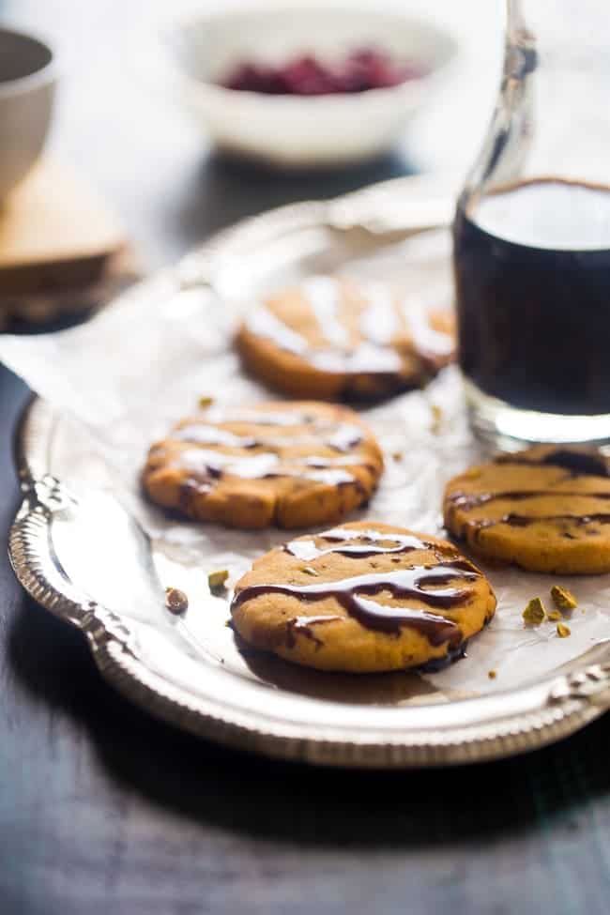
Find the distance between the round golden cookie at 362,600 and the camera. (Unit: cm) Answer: approx. 47.9 cm
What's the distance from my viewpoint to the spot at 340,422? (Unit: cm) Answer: approx. 57.2 cm
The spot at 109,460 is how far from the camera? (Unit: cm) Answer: approx. 56.5 cm
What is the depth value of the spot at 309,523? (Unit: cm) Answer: approx. 53.6 cm
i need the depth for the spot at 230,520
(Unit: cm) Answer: approx. 53.5 cm
